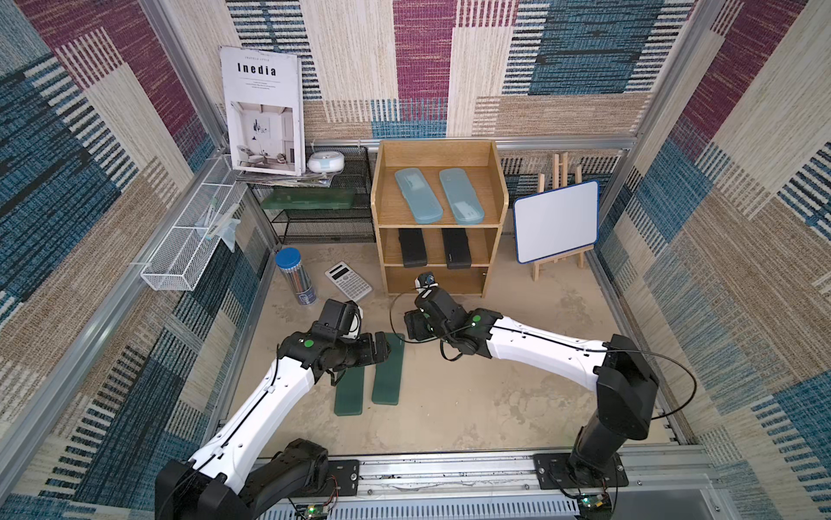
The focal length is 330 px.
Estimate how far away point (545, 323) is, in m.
1.01
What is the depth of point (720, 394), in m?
0.73
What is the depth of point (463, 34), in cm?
75.7
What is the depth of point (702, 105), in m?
0.76
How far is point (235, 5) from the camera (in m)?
0.71
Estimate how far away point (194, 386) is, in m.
0.82
